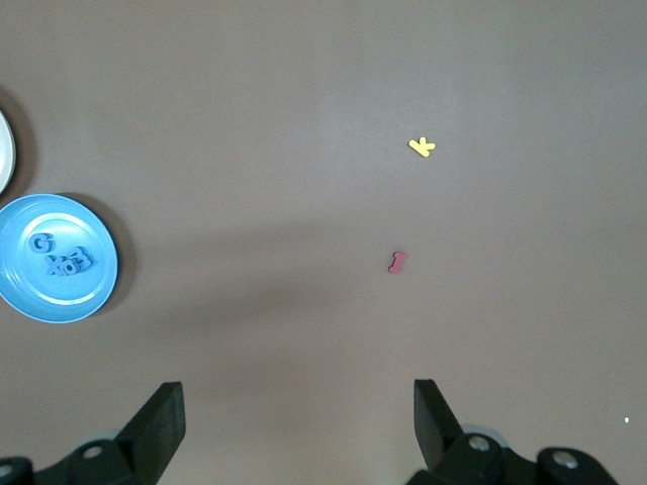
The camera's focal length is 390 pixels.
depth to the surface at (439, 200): 58.3 cm
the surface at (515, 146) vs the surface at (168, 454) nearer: the surface at (168, 454)
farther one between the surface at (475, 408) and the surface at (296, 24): the surface at (475, 408)
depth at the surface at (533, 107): 55.8 cm
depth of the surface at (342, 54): 55.0 cm
